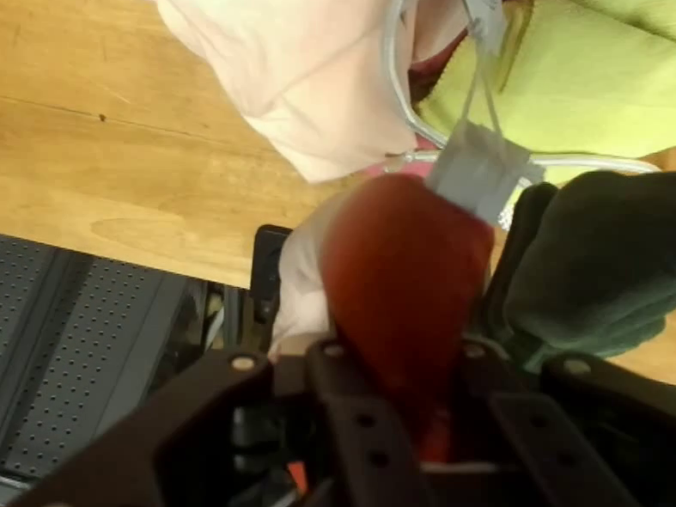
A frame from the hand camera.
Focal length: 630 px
real distance point (538, 118) to point (21, 403): 96.5cm
camera depth of point (574, 20): 31.5cm
distance from point (124, 374) to point (145, 171): 78.1cm
